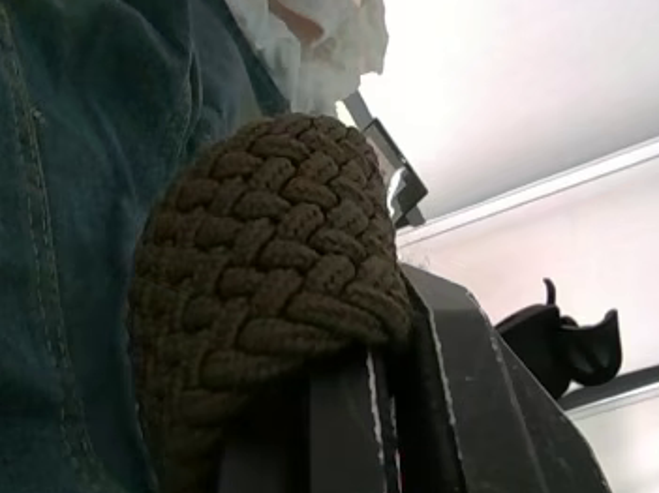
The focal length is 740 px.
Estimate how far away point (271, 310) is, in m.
0.07
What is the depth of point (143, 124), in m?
0.30
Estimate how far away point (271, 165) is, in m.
0.08
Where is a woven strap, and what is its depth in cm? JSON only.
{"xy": [267, 267], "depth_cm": 7.5}
